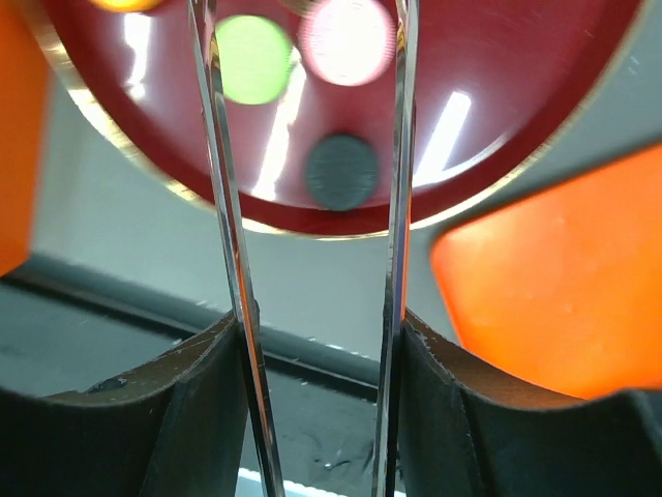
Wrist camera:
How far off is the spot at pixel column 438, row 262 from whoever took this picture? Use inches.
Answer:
10.7 in.
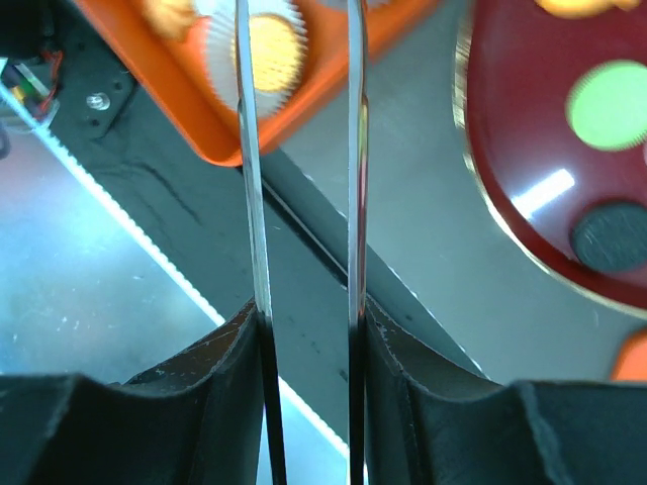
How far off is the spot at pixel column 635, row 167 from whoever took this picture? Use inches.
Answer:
9.1 in.
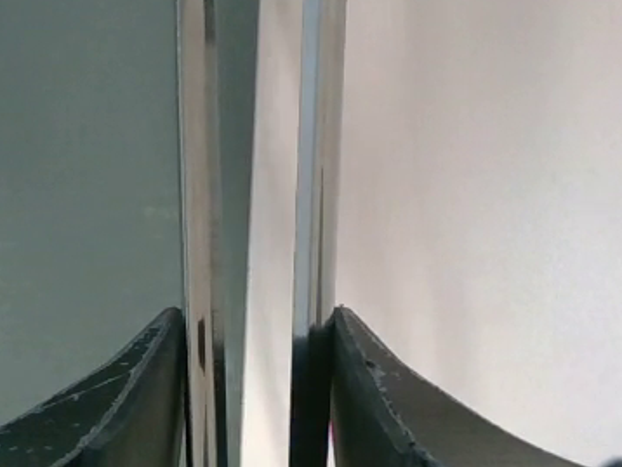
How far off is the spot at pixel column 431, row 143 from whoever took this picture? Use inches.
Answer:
7.4 in.
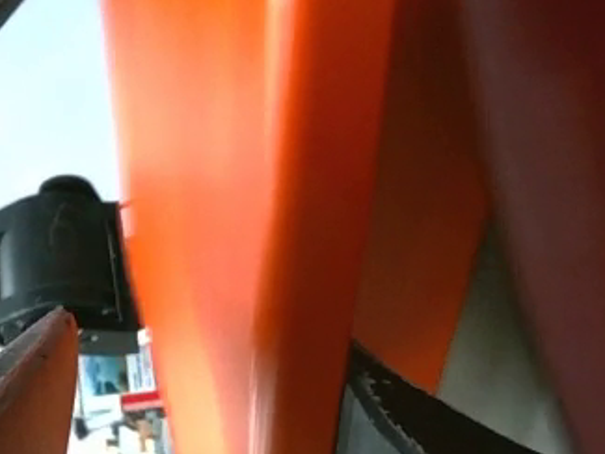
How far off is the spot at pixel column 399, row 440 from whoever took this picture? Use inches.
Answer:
3.4 in.
